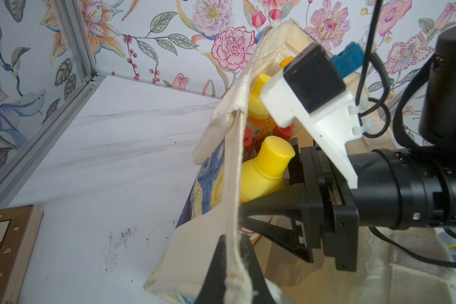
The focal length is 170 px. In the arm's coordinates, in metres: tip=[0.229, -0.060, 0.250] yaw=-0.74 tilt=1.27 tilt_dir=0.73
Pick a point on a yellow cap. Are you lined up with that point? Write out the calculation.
Yellow cap: pixel (268, 168)
Going straight down, the gripper lands at: (188, 298)
Offset right in the picture ≈ 0.027 m
Offset up in the picture ≈ 0.056 m
Picture right, in the arm's axes = (cos(yaw), sin(yaw)) = (cos(-0.74), sin(-0.74)) = (0.738, -0.674)
Picture up, in the arm's axes = (-sin(yaw), cos(yaw)) = (0.674, 0.738)
Move = offset right · picture right + offset up · picture up = 0.027 · (0.738, -0.674) + 0.056 · (0.674, 0.738) = (0.058, 0.023) m
Goal = tip + move = (0.229, -0.060) + (0.058, 0.023) = (0.287, -0.037) m
Distance to move = √(0.058² + 0.023²) = 0.062 m
Lined up (within 0.02 m)? 0.062 ≥ 0.02, so no
